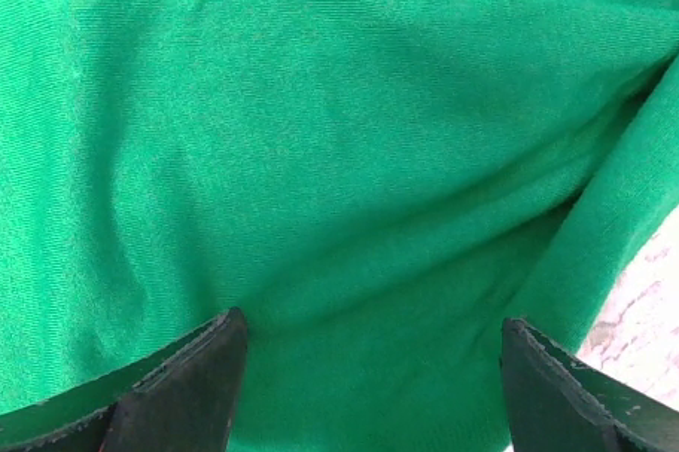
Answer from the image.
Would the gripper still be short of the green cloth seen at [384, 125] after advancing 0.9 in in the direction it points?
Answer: Yes.
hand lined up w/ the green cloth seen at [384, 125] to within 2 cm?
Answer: No.
